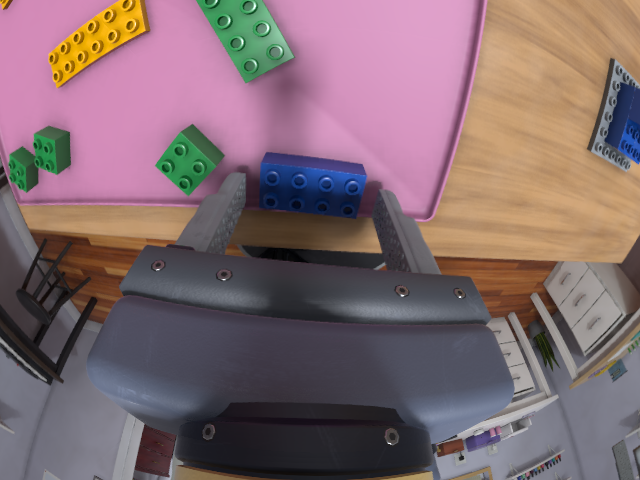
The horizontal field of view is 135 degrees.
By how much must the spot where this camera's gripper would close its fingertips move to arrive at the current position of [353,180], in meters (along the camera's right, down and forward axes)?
(0.025, -0.007, -0.006)

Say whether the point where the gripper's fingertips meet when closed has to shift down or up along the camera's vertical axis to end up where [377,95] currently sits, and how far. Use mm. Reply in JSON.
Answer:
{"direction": "up", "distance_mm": 59}

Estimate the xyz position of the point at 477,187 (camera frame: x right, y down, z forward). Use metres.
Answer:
(0.124, -0.041, 0.185)

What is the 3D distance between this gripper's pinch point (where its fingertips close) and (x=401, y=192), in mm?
68

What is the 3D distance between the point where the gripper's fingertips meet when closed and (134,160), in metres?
0.137

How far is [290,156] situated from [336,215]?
48 mm

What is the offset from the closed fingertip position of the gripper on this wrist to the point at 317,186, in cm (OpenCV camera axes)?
(0.4, -0.5, 0.0)

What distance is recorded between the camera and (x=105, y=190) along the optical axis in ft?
0.577

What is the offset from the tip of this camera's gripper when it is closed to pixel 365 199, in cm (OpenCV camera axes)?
(3.8, -0.1, 2.7)

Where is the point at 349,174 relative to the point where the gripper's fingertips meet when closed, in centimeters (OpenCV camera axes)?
(2.3, -1.1, -0.5)

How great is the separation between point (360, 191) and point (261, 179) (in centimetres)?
6.1

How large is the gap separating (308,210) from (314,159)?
0.033 metres

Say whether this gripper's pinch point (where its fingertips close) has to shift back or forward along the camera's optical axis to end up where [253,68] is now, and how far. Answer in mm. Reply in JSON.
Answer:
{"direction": "back", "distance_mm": 35}

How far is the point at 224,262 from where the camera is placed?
74 mm

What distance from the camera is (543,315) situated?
134.1 cm

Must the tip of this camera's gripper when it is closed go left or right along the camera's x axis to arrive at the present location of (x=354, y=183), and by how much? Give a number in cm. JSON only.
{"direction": "right", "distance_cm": 2.6}

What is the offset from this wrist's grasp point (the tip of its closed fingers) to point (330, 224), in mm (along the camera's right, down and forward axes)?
(13, 16, 45)

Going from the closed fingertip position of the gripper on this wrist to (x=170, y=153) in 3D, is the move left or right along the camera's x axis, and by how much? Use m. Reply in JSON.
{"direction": "left", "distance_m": 0.087}

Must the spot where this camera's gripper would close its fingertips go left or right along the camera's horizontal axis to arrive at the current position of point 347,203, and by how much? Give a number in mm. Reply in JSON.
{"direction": "right", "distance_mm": 22}

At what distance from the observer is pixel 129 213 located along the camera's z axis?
7.71 inches
